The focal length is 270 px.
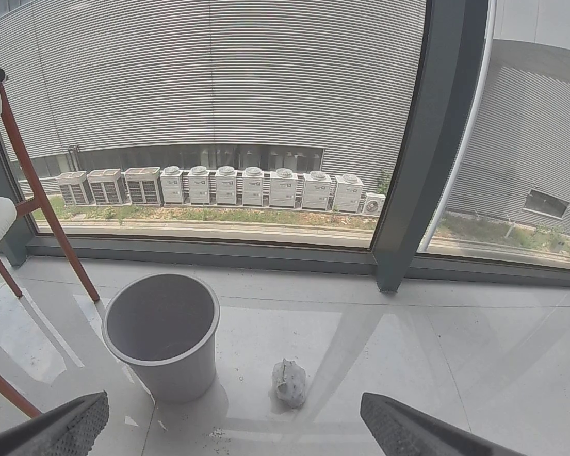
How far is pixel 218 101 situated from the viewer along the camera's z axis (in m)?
0.61

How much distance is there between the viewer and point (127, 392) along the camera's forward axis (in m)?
0.39

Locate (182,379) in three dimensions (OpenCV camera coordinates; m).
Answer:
(-0.146, 0.221, 0.334)

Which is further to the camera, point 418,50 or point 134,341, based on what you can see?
point 418,50

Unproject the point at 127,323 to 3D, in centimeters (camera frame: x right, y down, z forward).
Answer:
(-25.8, 15.4, 37.4)

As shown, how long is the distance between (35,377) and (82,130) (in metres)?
0.65

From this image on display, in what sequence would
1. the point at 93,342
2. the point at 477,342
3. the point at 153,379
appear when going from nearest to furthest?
1. the point at 153,379
2. the point at 93,342
3. the point at 477,342

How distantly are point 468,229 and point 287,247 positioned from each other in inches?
24.99

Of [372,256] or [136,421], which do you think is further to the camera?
[372,256]

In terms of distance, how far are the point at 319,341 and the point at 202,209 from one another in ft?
1.62

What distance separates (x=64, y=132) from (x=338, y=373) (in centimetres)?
94.7

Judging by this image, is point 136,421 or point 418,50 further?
point 418,50

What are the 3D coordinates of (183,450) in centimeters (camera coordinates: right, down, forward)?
(-15.5, 36.4, 32.8)

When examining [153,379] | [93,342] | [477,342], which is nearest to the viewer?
[153,379]

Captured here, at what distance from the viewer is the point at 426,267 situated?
82.7 centimetres

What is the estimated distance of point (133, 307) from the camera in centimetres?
39.1

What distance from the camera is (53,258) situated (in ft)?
2.23

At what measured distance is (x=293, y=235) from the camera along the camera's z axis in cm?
84.7

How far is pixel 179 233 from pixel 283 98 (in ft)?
1.64

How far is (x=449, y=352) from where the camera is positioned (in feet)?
1.95

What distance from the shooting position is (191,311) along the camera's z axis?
43.6 centimetres

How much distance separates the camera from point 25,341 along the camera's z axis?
41.3 cm

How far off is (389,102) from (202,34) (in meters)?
0.46
